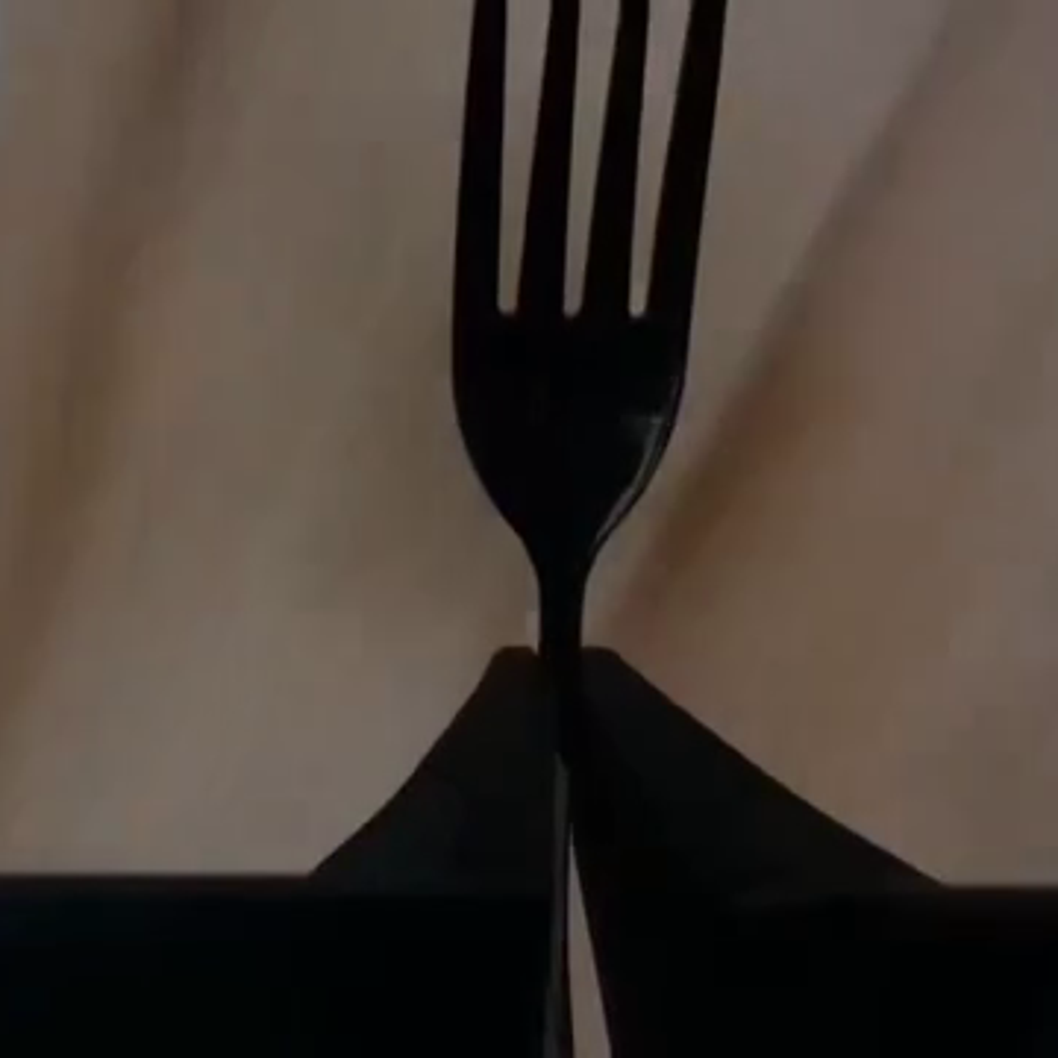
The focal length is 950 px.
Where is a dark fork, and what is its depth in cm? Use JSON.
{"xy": [568, 380], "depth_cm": 10.4}
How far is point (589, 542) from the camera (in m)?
0.107
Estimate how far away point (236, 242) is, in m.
0.111
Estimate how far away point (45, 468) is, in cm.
11.6
